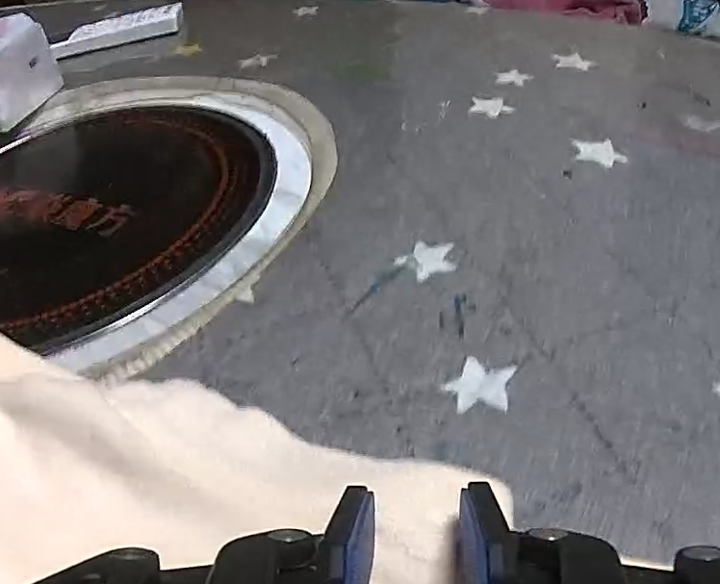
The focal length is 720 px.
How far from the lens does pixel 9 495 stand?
181 mm

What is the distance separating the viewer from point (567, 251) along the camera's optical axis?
0.897 ft

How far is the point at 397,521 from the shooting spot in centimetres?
15.9

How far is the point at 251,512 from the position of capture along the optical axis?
172mm

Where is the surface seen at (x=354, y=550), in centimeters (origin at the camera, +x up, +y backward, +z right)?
(-4.0, -10.5, -0.1)

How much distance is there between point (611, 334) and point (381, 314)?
82 millimetres

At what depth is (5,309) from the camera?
292 millimetres

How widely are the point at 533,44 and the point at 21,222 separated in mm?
344

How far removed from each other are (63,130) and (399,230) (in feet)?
0.88

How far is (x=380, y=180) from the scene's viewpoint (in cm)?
33.0

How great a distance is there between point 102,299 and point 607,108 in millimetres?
283

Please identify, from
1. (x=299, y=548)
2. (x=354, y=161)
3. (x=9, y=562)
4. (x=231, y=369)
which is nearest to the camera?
(x=299, y=548)

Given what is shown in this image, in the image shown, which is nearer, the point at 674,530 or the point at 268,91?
the point at 674,530

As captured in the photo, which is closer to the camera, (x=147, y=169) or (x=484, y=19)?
(x=147, y=169)

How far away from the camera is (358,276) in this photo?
274 millimetres

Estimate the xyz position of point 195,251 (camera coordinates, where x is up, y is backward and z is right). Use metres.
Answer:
(0.018, -0.308, -0.072)

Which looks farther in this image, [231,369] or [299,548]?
[231,369]

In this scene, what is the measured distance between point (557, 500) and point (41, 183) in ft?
1.09

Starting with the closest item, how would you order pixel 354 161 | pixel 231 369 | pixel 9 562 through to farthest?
1. pixel 9 562
2. pixel 231 369
3. pixel 354 161

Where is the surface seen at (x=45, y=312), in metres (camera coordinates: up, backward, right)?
(-0.007, -0.285, -0.135)

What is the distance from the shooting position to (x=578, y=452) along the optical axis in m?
0.20

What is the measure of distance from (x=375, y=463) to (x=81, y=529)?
83 mm

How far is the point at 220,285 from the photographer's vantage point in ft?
0.93
